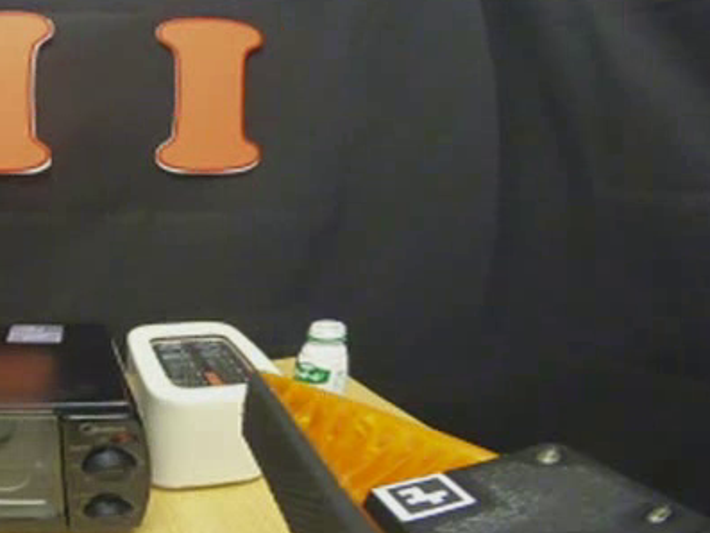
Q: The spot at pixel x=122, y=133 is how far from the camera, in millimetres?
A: approximately 738 millimetres
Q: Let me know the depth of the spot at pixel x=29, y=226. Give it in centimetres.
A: approximately 69.6 centimetres
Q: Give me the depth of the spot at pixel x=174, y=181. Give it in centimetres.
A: approximately 78.9 centimetres
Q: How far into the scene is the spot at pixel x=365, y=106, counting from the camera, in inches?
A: approximately 36.9 inches
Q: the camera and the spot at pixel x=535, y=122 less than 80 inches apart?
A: yes
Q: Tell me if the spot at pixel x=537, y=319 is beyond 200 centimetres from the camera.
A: no
